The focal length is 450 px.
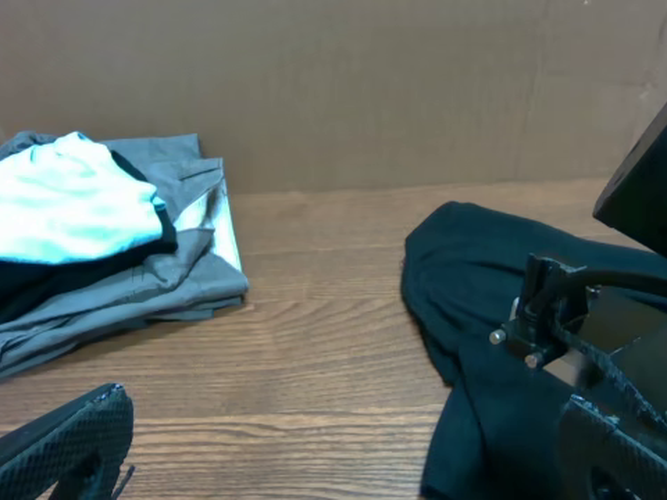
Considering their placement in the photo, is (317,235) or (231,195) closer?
(317,235)

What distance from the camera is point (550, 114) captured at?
55.6cm

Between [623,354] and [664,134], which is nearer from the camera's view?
[664,134]

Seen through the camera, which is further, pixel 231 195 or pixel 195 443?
pixel 231 195

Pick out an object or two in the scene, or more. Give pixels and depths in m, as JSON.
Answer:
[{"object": "T-shirt", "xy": [487, 278], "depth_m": 0.411}, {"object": "wooden table", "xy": [318, 264], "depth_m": 0.457}]

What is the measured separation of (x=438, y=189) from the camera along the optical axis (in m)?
0.597

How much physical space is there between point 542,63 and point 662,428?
489 mm

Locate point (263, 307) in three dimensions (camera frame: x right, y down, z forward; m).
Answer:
(-0.062, 0.051, 0.404)

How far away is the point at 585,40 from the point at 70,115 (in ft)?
2.044

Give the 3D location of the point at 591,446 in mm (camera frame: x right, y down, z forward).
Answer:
(48, 37, 82)

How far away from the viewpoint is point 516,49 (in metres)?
0.515

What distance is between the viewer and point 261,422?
29.7cm

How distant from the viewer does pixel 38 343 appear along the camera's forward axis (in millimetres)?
336

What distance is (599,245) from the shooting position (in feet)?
1.440

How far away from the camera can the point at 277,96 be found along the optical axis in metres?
0.546

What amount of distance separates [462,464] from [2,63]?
62.8 centimetres

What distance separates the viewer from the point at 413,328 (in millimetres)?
366

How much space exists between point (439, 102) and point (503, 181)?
0.145m
